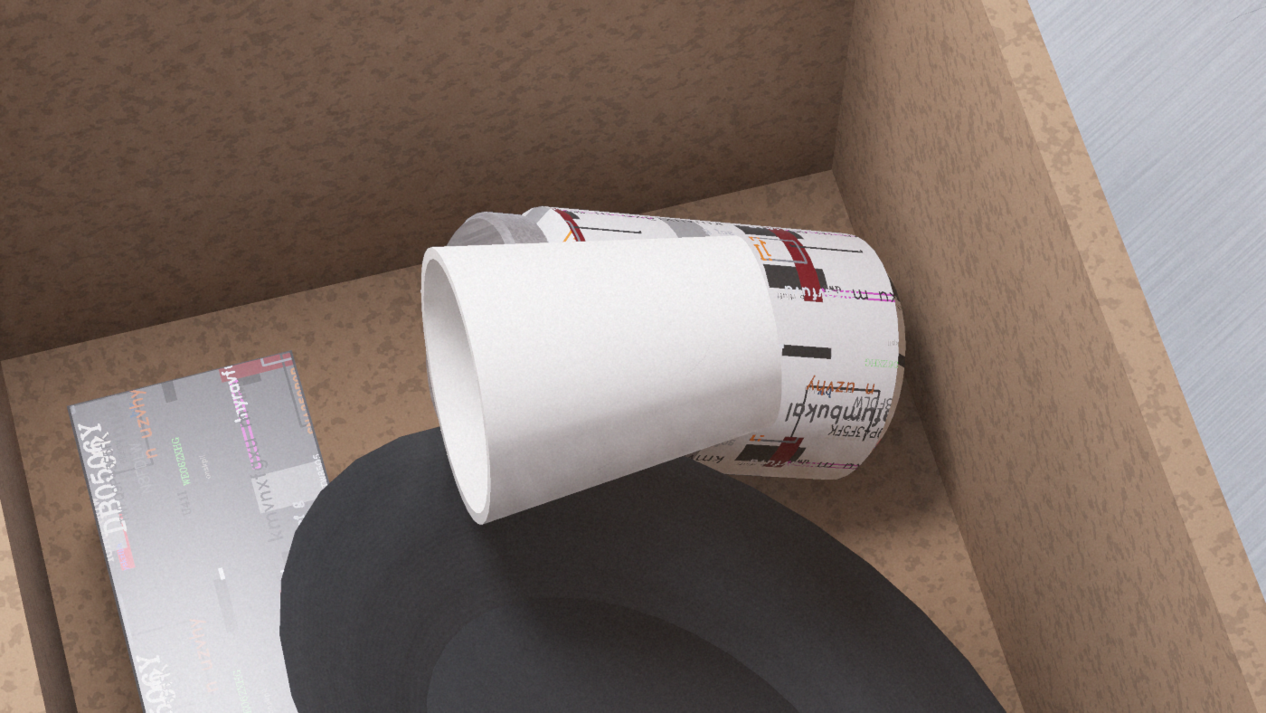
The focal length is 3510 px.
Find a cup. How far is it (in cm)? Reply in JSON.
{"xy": [592, 360], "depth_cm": 88.9}
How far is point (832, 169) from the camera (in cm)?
115.2
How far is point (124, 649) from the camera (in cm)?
106.8
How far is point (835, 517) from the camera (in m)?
1.094
